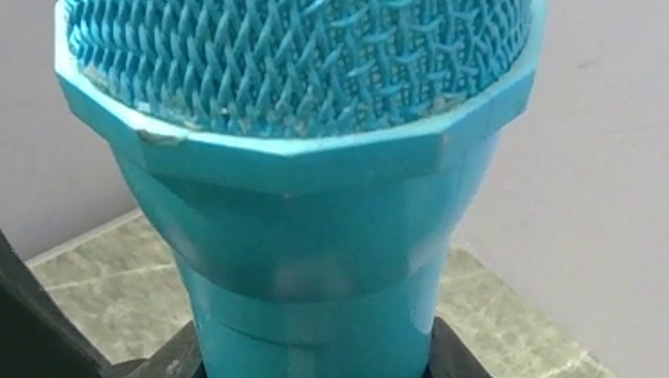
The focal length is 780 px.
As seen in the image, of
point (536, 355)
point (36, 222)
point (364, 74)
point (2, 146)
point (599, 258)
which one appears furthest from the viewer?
point (36, 222)

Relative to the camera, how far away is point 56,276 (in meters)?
0.648

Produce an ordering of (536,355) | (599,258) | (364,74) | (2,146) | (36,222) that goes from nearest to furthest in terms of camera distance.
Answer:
(364,74) → (599,258) → (536,355) → (2,146) → (36,222)

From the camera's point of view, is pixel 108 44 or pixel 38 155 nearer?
pixel 108 44

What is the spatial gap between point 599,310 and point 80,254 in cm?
42.6

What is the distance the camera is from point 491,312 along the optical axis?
620 mm

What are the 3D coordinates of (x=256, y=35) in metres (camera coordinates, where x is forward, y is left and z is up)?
(0.068, 0.007, 0.013)

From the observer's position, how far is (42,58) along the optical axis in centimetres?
61.6

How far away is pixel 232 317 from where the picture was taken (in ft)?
0.299

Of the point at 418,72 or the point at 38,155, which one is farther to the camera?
the point at 38,155

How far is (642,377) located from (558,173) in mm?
162

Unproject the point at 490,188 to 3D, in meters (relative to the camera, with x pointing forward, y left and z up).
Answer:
(0.621, -0.124, 0.000)

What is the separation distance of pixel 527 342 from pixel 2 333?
1.503 feet

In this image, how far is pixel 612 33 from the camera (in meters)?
0.476

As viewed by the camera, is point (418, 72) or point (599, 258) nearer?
point (418, 72)

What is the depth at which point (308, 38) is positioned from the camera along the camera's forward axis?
0.069m

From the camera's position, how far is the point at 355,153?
0.232ft

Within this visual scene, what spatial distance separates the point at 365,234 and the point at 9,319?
167 millimetres

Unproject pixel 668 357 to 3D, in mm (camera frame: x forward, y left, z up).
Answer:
(532, -233, -117)

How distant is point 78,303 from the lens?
62.7 centimetres

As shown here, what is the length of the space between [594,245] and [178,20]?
0.525 meters

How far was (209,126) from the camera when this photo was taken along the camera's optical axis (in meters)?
0.071

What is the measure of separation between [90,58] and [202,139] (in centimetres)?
1.5
